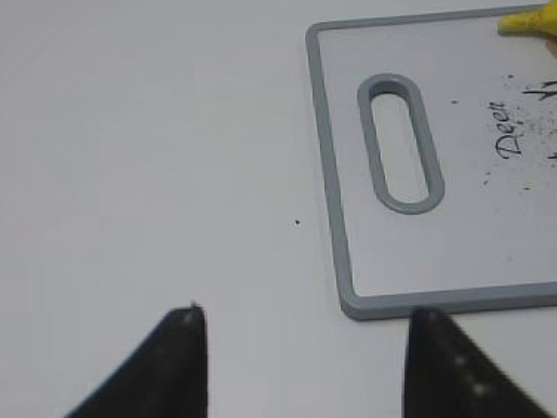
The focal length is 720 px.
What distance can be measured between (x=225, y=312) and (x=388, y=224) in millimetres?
101

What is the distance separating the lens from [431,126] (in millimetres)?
441

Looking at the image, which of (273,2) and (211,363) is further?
(273,2)

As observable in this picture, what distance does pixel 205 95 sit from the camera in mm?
475

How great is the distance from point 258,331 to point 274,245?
5.2 centimetres

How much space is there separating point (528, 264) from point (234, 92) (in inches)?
8.39

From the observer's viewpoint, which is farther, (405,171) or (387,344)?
(405,171)

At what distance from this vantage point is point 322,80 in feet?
1.545

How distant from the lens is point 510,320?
370mm

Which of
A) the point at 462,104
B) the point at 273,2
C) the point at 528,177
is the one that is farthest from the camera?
the point at 273,2

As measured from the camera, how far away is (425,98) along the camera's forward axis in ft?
1.492

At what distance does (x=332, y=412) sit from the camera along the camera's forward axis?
34.6cm

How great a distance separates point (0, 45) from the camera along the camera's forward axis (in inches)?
20.27

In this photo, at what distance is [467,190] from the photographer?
41.0 centimetres

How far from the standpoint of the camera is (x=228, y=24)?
51.7 cm

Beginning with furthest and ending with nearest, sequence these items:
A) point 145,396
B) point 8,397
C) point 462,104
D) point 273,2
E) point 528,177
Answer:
point 273,2 → point 462,104 → point 528,177 → point 8,397 → point 145,396

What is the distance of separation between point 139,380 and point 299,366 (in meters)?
0.273

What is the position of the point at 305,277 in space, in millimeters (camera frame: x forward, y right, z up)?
(389, 15, -37)

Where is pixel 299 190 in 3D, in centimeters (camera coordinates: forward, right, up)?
(42.4, 1.3, 1.1)

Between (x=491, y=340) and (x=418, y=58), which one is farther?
(x=418, y=58)

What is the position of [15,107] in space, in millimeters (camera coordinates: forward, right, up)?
(477, -171, 66)

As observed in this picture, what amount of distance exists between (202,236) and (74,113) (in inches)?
5.26

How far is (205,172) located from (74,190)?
0.253ft
